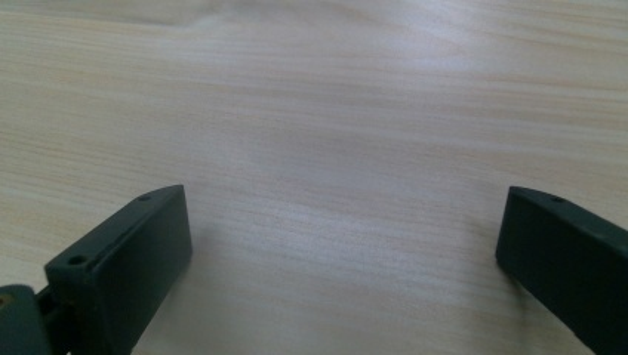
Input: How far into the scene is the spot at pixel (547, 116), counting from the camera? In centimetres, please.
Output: 12.2 centimetres or so.
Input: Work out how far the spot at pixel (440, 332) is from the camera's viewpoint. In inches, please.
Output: Somewhere near 3.7 inches.
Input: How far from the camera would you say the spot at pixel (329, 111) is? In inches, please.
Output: About 5.0 inches from the camera.
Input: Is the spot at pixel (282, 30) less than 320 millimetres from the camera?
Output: yes
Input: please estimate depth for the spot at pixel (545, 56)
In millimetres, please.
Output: Around 134 millimetres.
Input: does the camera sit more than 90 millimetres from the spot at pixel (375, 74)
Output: yes
